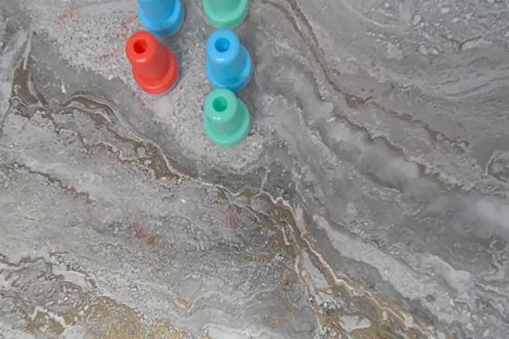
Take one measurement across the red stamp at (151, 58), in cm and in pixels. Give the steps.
Physical size ~ 3.3 cm
Edge pixels: (143, 32), (163, 93)
Size in the image = sqrt((163 - 143)**2 + (93 - 32)**2) = 64 px
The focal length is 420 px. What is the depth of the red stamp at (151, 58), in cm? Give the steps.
Depth = focal length * physical size / size in the image = 420 * 3.3 / 64 = 21.7 cm
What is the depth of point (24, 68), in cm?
26.7
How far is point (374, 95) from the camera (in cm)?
23.7
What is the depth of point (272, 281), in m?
0.238
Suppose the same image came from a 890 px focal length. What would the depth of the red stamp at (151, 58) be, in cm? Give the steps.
Depth = focal length * physical size / size in the image = 890 * 3.3 / 64 = 45.9 cm
